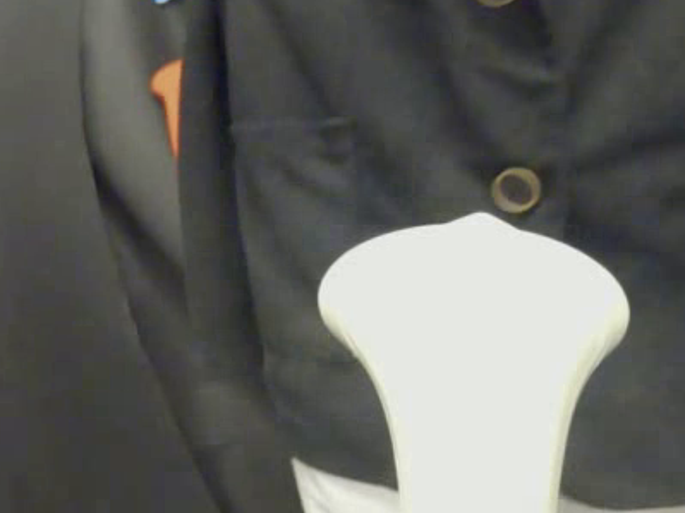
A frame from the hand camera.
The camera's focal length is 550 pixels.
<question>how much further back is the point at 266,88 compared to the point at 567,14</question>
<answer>7 centimetres</answer>
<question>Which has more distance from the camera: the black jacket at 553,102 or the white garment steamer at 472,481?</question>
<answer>the black jacket</answer>
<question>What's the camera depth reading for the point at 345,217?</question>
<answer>30 centimetres</answer>
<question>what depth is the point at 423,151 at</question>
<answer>28 centimetres</answer>
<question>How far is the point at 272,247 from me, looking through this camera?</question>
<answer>33 centimetres</answer>
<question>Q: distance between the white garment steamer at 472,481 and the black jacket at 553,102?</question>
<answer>21 centimetres</answer>
